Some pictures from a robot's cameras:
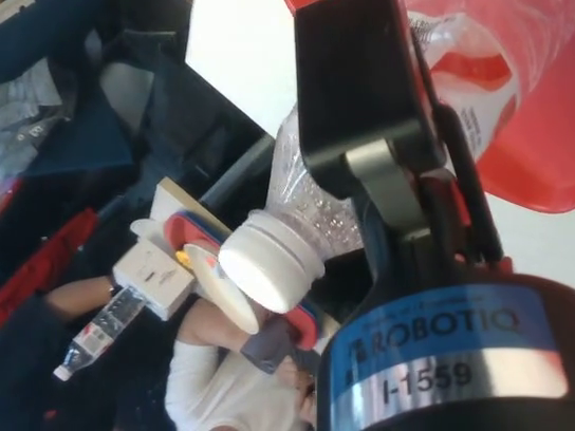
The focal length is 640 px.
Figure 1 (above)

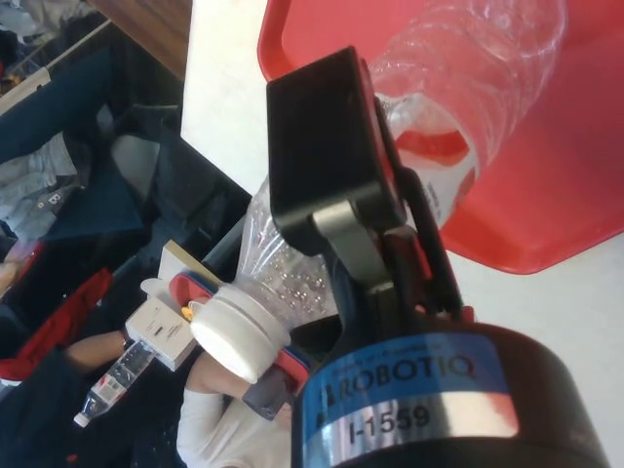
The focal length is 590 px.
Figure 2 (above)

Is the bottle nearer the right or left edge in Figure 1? left
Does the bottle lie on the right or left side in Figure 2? left
